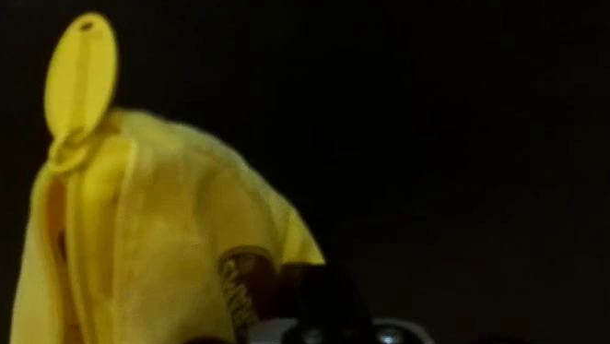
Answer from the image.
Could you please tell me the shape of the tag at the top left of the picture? It is a flat, elongated oval with a small hole near its top end.
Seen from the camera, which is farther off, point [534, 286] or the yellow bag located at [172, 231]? Point [534, 286].
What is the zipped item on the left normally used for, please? It is normally used for holding and carrying small belongings.
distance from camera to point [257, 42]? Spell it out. One hundred sixty-two millimetres.
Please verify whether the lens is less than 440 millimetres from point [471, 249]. Yes.
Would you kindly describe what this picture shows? A yellow fabric bag with a zip and an oval pull tag sits at the left against a very dark background, with part of the gripper visible at the bottom edge.
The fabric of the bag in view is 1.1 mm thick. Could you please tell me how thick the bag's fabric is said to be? 1.1 mm
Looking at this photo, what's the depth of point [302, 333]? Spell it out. One hundred twenty-nine millimetres.
